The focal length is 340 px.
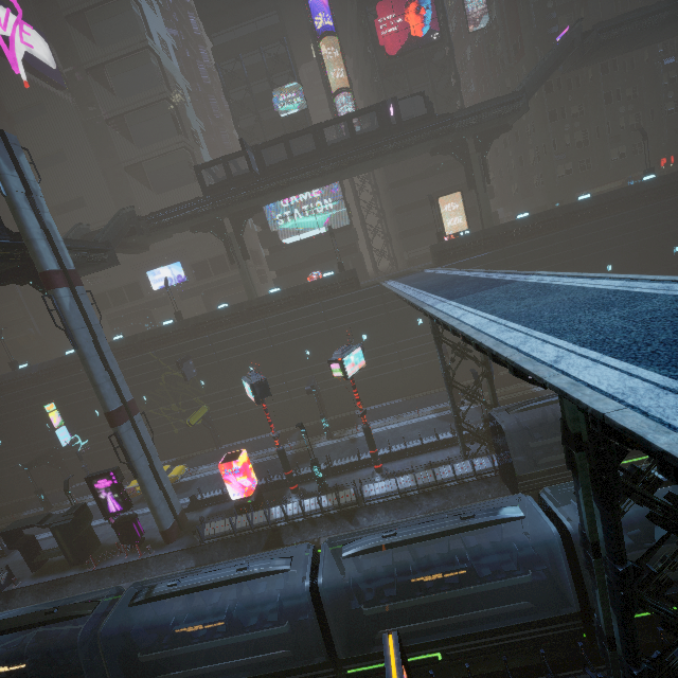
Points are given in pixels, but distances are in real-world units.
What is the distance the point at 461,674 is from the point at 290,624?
6.15 m

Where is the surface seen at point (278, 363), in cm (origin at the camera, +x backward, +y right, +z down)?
(-3506, -630, 257)

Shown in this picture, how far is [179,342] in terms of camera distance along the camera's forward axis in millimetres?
35094

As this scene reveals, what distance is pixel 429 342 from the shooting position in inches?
1337

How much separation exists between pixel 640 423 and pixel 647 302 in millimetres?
4923

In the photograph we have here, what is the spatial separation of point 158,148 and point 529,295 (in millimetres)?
51287

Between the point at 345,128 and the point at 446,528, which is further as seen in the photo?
the point at 345,128

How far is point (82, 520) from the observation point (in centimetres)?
2428

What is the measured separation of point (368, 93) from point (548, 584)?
5326 cm

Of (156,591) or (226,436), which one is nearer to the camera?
(156,591)

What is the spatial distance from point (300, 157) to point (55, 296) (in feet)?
73.6

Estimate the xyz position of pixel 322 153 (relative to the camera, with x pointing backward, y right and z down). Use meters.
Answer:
(-31.05, -1.50, -17.03)

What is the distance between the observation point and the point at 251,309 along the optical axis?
3447cm

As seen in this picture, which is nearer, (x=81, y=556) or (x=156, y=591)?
(x=156, y=591)

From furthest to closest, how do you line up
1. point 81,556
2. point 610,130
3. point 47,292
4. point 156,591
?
point 610,130 > point 81,556 > point 47,292 > point 156,591

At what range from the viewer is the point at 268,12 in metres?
38.5

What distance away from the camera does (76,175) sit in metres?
45.9

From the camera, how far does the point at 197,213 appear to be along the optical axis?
108 ft

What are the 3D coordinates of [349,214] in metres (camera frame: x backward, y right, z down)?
(-41.41, 1.23, -15.20)

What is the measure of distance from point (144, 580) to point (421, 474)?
18.7m

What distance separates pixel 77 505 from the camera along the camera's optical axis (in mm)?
24328

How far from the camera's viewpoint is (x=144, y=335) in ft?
117

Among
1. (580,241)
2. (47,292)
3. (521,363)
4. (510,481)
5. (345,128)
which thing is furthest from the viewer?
(345,128)
